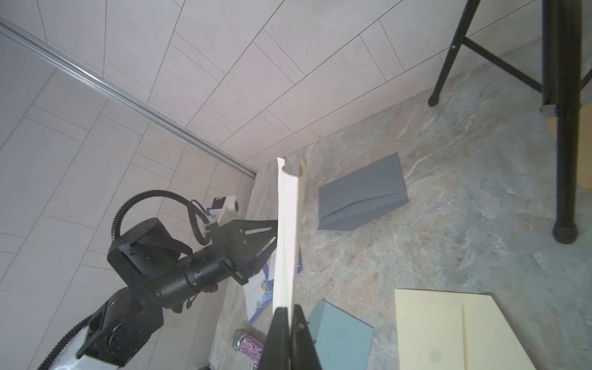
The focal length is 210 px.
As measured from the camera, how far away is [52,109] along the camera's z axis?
1.881 ft

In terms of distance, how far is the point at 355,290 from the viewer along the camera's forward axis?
16.86 inches

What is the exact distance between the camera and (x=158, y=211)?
0.72 meters

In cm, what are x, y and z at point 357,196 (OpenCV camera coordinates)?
(17.3, 0.1, 50.4)

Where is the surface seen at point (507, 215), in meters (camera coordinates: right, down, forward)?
(0.323, 0.025, 0.302)

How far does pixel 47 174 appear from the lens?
1.814 feet

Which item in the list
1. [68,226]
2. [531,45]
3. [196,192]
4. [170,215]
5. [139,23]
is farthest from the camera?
[196,192]

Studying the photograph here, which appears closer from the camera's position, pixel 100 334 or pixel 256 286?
pixel 100 334

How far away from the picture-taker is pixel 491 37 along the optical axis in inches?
14.28

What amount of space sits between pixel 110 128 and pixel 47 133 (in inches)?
5.35

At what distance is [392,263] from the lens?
0.40 m

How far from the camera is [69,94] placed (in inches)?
23.59

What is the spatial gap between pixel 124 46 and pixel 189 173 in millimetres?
386

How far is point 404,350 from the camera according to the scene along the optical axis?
33.4 cm

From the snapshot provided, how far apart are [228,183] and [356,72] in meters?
0.63

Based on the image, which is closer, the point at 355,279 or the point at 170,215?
the point at 355,279

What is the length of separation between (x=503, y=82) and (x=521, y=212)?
0.22m

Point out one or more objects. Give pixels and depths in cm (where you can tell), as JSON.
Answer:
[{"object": "grey envelope", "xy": [361, 195], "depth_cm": 49.5}, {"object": "sheet", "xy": [286, 231]}]
